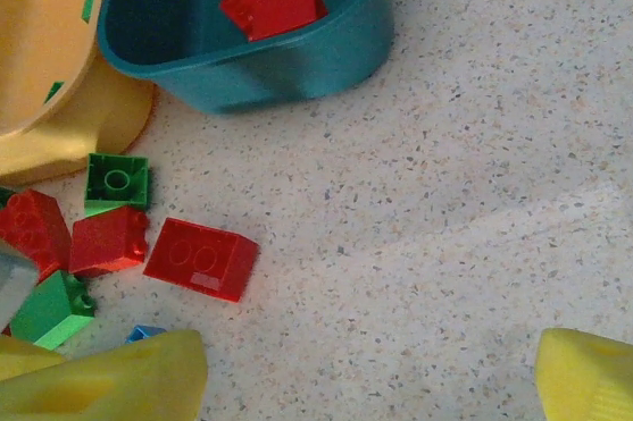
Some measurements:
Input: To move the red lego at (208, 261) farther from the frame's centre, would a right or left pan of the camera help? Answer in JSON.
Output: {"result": "right"}
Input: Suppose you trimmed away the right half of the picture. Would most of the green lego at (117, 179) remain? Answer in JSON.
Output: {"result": "yes"}
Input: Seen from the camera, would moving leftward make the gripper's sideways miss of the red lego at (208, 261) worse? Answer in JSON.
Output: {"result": "no"}
